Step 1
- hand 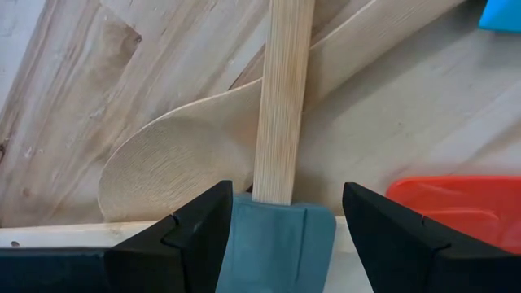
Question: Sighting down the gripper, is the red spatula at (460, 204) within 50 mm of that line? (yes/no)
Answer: no

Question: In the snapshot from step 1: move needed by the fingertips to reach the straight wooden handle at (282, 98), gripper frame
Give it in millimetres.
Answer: 2 mm left, 38 mm up, 9 mm forward

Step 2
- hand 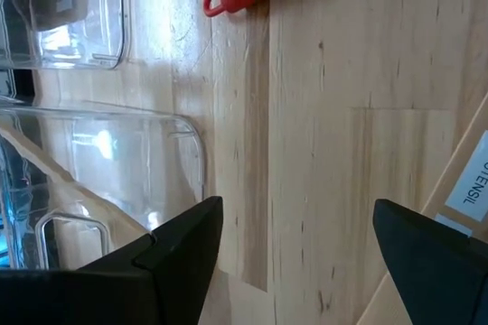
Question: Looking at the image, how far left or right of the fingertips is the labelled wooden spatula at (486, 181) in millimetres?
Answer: 62 mm right

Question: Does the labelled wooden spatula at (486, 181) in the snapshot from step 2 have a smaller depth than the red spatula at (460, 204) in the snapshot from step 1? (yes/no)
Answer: yes

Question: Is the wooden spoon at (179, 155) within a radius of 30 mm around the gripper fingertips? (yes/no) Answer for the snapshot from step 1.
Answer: no

